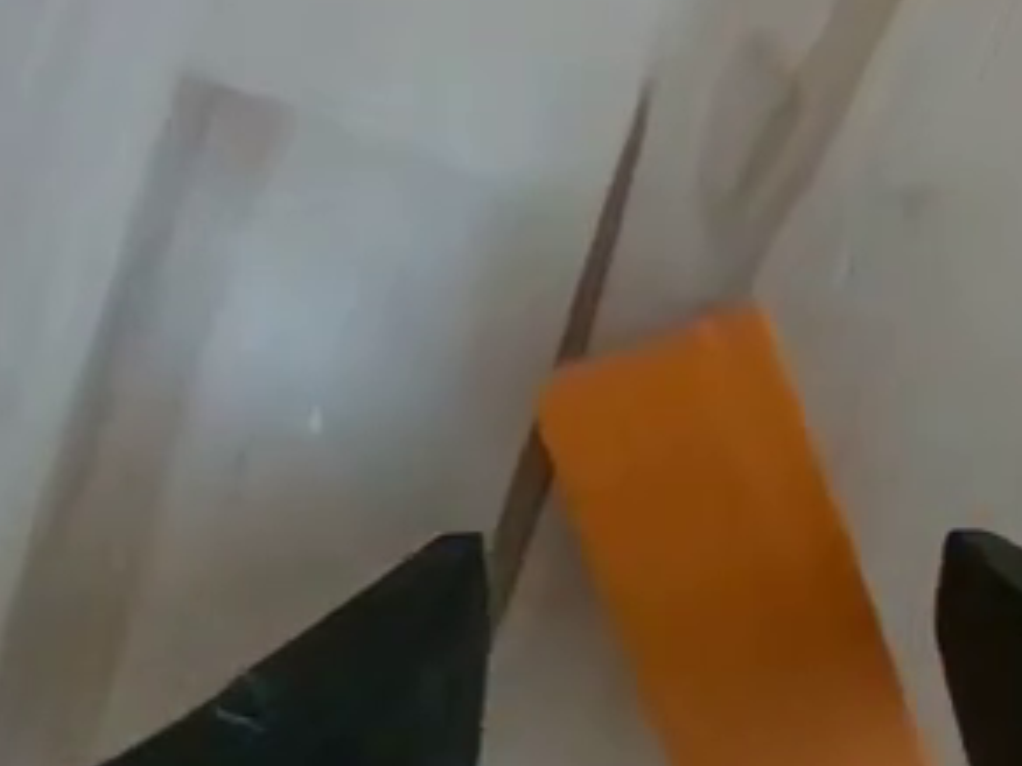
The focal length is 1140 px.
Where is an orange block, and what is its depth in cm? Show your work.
Pixel: (719, 550)
Edge pixels: (660, 727), (883, 644)
Span in the image = sqrt((883 - 660)^2 + (727 - 644)^2) = 238 px
Real span ≈ 2.3 cm
Depth = focal length * real span / span in the image = 1140 * 2.3 / 238 = 11.0 cm
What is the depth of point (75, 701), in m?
0.114
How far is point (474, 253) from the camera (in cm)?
11.5
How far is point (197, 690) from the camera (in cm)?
11.5
